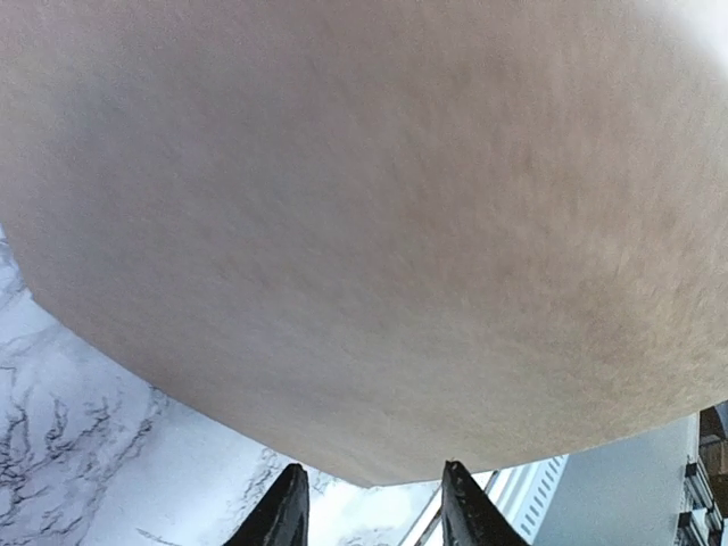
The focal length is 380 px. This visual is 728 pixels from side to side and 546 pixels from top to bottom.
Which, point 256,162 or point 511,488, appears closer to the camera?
point 256,162

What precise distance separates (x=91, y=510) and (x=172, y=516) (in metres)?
0.049

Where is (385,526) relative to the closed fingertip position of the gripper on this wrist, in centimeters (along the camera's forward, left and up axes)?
(13.7, -0.9, -11.7)

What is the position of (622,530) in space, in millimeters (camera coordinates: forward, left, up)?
(341, -317, -315)

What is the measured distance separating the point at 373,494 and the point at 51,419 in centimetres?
21.4

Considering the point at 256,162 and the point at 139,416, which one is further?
the point at 139,416

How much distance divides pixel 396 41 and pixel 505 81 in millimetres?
16

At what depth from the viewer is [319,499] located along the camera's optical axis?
0.722ft

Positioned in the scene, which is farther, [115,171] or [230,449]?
[230,449]

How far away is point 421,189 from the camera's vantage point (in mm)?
63

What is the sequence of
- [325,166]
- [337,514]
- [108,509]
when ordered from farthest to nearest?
[337,514]
[108,509]
[325,166]

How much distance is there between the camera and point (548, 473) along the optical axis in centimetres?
32.5

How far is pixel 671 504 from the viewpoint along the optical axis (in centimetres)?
42.0

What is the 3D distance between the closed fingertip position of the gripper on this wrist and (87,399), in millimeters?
190

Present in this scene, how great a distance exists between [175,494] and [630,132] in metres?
0.251

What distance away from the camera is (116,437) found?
178 mm

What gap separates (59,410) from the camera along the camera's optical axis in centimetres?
16.5

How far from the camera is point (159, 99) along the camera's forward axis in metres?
0.061

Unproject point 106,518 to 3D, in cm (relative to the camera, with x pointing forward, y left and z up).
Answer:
(15.3, 15.0, -13.4)

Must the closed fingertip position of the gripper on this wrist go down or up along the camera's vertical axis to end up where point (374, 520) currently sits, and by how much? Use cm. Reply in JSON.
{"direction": "down", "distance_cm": 11.2}

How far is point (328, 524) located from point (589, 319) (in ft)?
0.719

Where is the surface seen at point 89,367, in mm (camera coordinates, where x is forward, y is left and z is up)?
(186, 171, -53)

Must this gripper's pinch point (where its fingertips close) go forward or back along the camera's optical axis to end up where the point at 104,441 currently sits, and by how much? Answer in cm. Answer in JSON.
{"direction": "forward", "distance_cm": 7.9}

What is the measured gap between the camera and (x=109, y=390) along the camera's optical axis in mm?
187

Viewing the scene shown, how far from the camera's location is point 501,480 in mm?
292

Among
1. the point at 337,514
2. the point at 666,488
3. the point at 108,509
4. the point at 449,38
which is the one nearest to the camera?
the point at 449,38
